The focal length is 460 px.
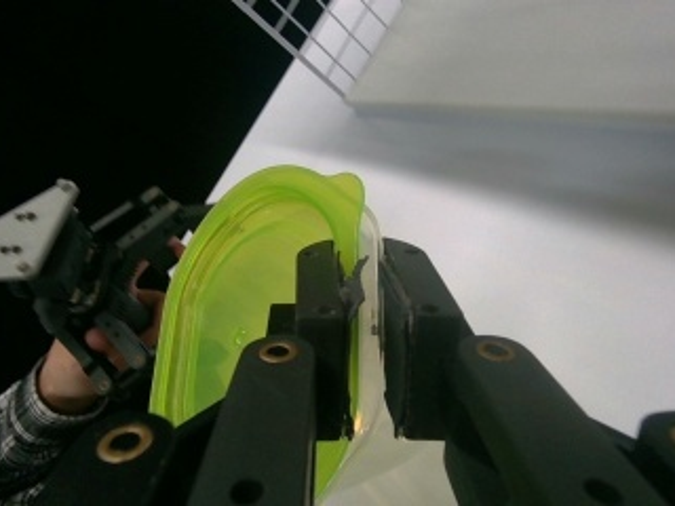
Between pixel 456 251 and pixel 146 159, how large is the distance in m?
1.011

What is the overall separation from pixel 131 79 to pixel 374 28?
80.2 centimetres

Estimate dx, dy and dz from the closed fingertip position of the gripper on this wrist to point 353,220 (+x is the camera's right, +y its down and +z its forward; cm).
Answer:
(0.0, -1.5, 1.2)

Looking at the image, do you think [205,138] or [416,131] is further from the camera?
[205,138]

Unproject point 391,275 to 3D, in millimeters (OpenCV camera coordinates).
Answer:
(11, 4, 93)

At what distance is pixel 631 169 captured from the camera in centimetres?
19.3

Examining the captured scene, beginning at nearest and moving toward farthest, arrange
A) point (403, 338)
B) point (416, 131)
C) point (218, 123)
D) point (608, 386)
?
point (403, 338) → point (608, 386) → point (416, 131) → point (218, 123)

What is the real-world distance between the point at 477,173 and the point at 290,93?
301 millimetres

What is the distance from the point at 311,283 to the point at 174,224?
24.5 centimetres

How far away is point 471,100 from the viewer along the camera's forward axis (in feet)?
0.847

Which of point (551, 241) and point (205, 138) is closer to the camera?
point (551, 241)

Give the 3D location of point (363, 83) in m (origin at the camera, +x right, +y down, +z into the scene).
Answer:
(0.020, -0.132, 0.355)

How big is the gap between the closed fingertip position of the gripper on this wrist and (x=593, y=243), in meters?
0.129

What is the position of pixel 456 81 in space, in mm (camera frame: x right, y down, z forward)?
(71, -103, 276)

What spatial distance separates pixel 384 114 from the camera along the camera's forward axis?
1.122 feet

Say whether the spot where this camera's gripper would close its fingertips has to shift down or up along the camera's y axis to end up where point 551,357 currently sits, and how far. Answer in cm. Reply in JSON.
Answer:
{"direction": "down", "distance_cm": 3.5}

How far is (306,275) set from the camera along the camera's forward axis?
9.2 cm

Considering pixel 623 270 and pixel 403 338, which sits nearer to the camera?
pixel 403 338

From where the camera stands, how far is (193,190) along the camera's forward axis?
115.0cm

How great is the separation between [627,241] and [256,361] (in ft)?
0.561

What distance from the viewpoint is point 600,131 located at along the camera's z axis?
21.1 centimetres

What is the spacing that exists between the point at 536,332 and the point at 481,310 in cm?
2.8

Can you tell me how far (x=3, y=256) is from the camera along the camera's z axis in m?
0.234

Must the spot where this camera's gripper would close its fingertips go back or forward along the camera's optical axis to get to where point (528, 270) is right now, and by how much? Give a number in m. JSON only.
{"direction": "forward", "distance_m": 0.095}

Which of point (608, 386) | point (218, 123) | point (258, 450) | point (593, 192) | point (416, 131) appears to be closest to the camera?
point (258, 450)

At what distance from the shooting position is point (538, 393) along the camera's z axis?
0.202 feet

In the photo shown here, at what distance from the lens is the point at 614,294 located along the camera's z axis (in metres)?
0.178
